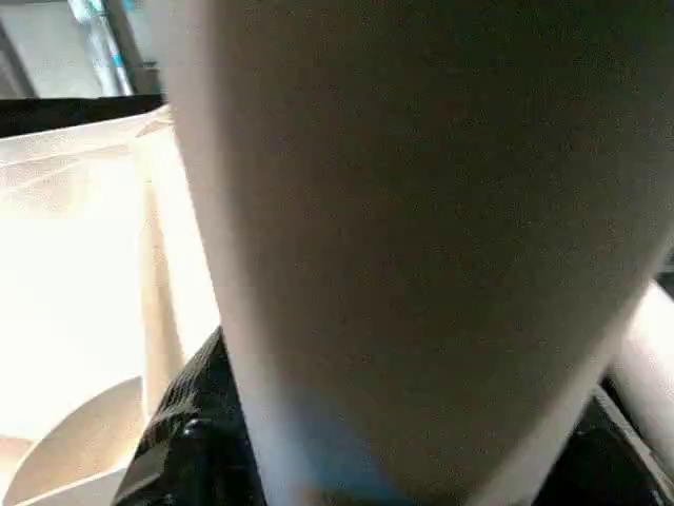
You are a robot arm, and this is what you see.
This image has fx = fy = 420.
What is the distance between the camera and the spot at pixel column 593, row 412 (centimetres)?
Roughly 6.3 centimetres from the viewpoint.

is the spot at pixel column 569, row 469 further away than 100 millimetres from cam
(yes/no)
No.

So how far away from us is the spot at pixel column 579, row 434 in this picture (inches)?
2.5 inches.

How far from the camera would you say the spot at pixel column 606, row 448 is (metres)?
I'd estimate 0.060 metres.

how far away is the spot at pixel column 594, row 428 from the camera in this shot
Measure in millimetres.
Maybe 62 millimetres.

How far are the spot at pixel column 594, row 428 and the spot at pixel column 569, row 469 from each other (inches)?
It's about 0.3 inches.

